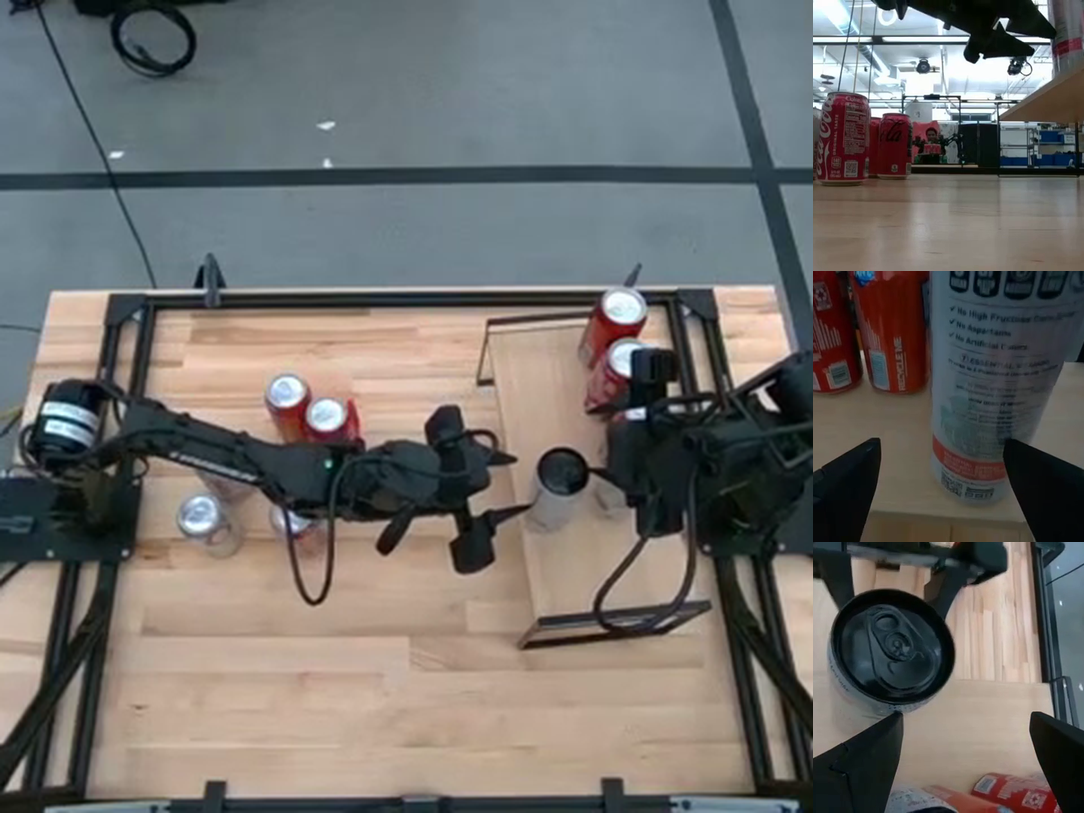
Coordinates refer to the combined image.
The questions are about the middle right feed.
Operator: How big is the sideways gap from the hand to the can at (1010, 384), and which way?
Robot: Right 0.9 inches.
